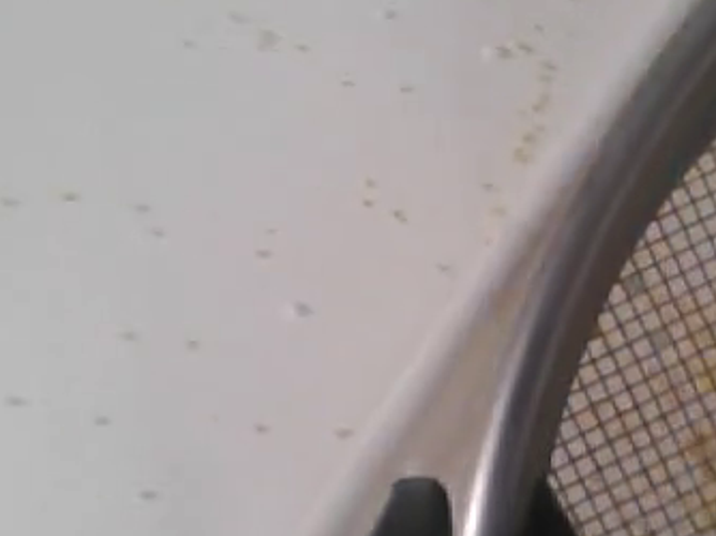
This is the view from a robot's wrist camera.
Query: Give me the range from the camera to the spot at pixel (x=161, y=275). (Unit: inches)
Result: 8.6 inches.
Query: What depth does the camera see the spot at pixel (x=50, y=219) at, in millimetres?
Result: The spot at pixel (x=50, y=219) sits about 217 millimetres away.
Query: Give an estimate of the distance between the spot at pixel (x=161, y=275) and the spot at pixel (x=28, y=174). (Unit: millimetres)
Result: Looks like 33 millimetres.
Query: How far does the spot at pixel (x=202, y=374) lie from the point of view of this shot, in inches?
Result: 8.5 inches or so.
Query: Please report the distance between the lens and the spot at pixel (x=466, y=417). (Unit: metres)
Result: It's about 0.215 metres away.
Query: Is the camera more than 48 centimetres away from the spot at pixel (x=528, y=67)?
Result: No
